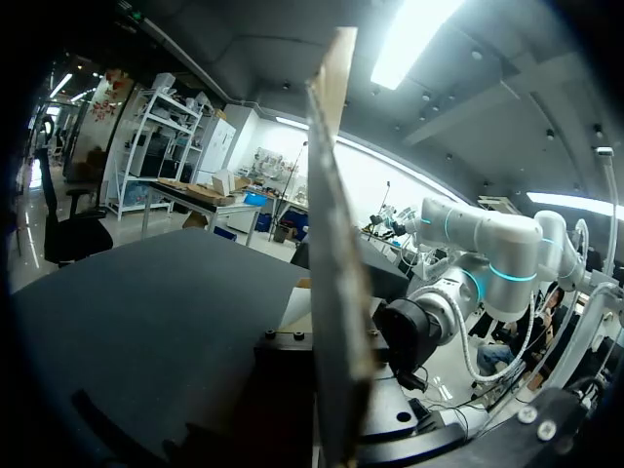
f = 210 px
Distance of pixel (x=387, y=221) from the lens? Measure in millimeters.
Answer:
Seen from the camera, pixel (x=387, y=221) lies at a depth of 2124 mm.
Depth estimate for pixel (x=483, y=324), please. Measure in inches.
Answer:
The camera sees pixel (x=483, y=324) at a depth of 83.0 in.
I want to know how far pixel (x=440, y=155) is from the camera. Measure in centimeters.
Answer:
The camera is separated from pixel (x=440, y=155) by 423.7 cm.
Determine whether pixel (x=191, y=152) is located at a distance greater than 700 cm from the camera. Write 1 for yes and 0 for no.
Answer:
0
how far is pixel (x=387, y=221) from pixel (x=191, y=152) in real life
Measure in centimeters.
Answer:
distance from pixel (x=191, y=152) to pixel (x=387, y=221) is roughly 336.8 cm
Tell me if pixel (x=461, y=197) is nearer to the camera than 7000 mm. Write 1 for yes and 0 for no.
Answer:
1
